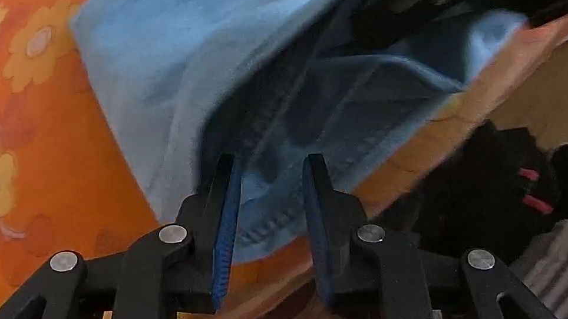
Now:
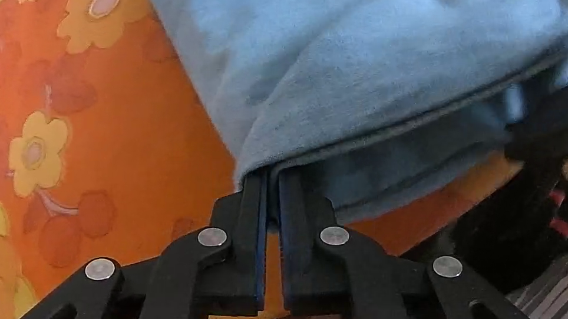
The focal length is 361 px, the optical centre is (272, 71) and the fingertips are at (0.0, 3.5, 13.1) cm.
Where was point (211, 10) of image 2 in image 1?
[114, 38]
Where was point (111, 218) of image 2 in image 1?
[51, 238]
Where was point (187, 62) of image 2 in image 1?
[96, 90]
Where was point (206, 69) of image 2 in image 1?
[110, 95]
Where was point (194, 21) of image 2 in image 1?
[99, 50]
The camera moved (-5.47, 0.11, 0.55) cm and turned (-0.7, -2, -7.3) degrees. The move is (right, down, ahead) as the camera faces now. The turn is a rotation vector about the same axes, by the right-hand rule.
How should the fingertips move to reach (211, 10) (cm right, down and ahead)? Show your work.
Match in image 1: (114, 38)
Lens distortion: too large to triangulate
Estimated depth ~ 21.6 cm
Right of the camera = (x - centre x) * depth / focal length = (211 - 272) * 21.6 / 361 = -3.6 cm
Down from the camera = (y - centre y) * depth / focal length = (10 - 71) * 21.6 / 361 = -3.6 cm
From the fingertips = (right, down, depth) - fingertips = (-3.6, -3.6, 21.6) - (0.0, 3.5, 13.1) = (-3.6, -7.1, 8.5) cm
Between the fingers? no
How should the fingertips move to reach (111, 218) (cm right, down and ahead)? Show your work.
Match in image 1: (51, 238)
Lens distortion: too large to triangulate
Estimated depth ~ 18.2 cm
Right of the camera ~ -9.3 cm
Down from the camera ~ 8.6 cm
From the fingertips = (right, down, depth) - fingertips = (-9.3, 8.6, 18.2) - (0.0, 3.5, 13.1) = (-9.3, 5.1, 5.1) cm
Between the fingers? no
